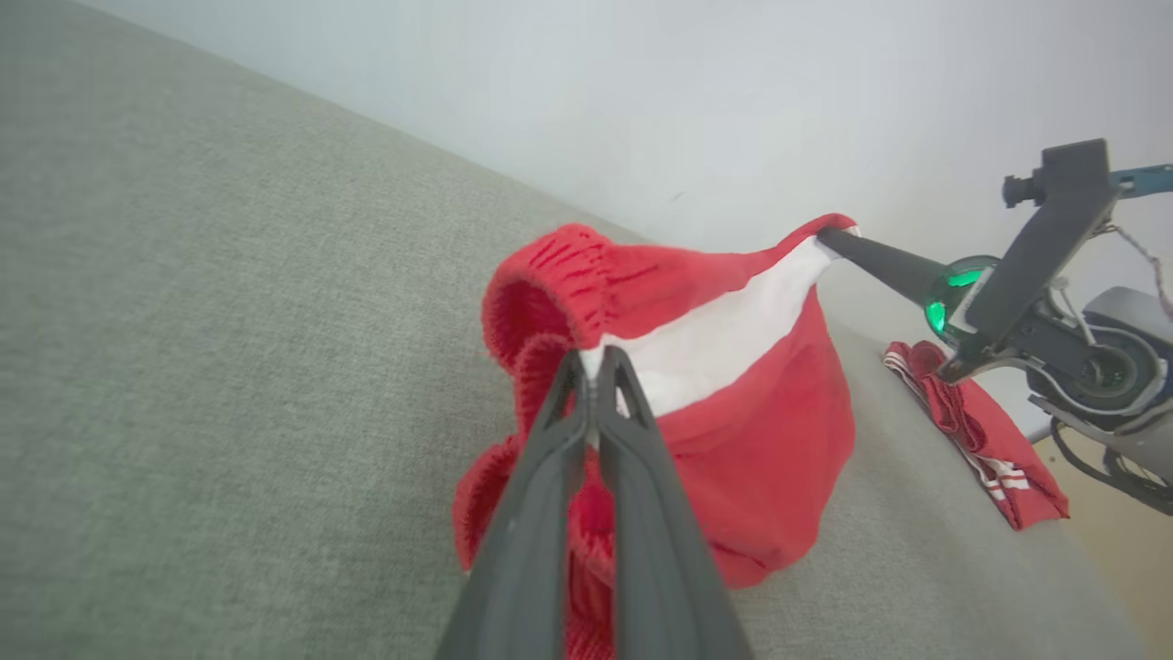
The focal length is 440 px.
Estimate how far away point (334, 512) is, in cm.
12.6
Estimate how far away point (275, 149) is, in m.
0.215
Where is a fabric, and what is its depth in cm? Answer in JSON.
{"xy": [254, 386], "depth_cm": 13.6}
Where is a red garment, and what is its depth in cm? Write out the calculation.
Position in the image: (971, 418)
Edge pixels: (913, 346), (1047, 519)
Size in pixels = sqrt((1047 - 913)^2 + (519 - 346)^2) = 219 px
True size: about 20.5 cm
Depth = focal length * true size / size in pixels = 440 * 20.5 / 219 = 41.2 cm
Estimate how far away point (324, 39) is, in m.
0.383
